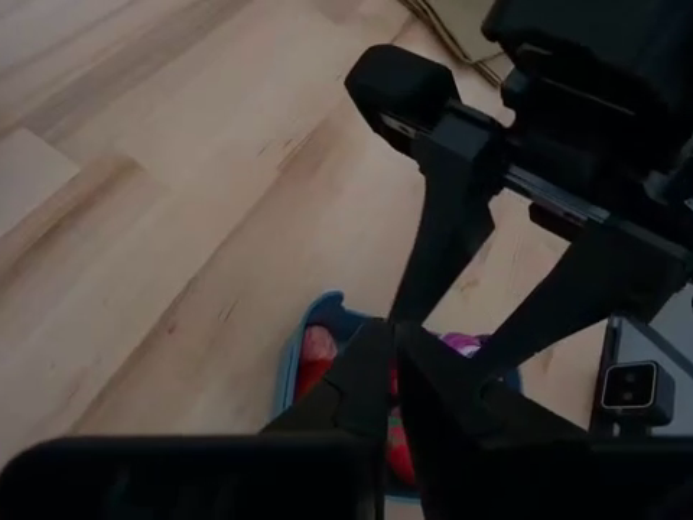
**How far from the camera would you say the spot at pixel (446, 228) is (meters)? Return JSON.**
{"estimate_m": 0.17}

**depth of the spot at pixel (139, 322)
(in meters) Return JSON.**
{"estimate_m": 0.27}

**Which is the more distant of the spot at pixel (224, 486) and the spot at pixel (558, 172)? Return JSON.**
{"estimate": "spot at pixel (558, 172)"}

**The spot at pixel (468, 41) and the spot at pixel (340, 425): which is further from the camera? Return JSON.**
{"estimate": "spot at pixel (468, 41)"}

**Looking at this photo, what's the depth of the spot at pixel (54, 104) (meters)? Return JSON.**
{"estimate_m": 0.29}

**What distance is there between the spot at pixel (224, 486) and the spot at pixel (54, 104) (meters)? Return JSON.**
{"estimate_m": 0.33}

